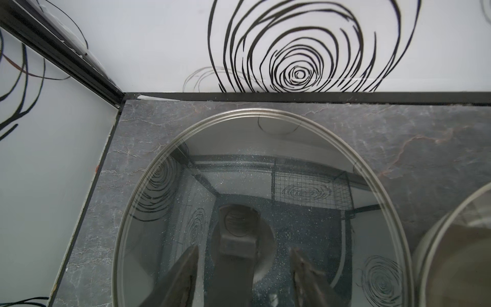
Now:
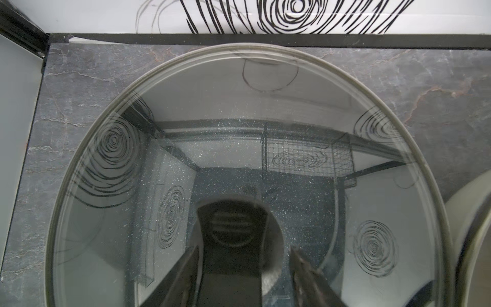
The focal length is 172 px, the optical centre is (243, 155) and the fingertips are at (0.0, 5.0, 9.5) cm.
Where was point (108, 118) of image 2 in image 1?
[162, 156]
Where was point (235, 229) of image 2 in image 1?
[240, 224]
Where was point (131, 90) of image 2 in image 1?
[179, 138]
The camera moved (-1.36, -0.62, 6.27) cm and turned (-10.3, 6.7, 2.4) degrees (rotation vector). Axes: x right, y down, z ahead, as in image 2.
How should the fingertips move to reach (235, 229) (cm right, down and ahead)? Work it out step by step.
Match in image 1: (240, 224)
Lens distortion: small
Without the rotation = (240, 224) rotated by (10.3, -6.7, -2.4) degrees = (223, 191)
Shift in y = 191 - 229 = -38 px
Pixels from centre = 191 - 155 = 36 px
Depth = (focal length * move down - pixels from centre * move ahead) / shift = (172 * (-0.62) - 36 * 6.27) / (-38) = (-106.64 - 225.72) / (-38) = -332.36 / (-38) = 8.7 cm
Right of the camera: about -0.4 cm
Down from the camera: about 3.6 cm
From the fingertips = (right, down, depth) - fingertips = (-0.4, 3.6, 8.7) - (0.0, 5.0, 9.5) = (-0.4, -1.4, -0.8) cm
Would closing now pinch that exact spot? maybe
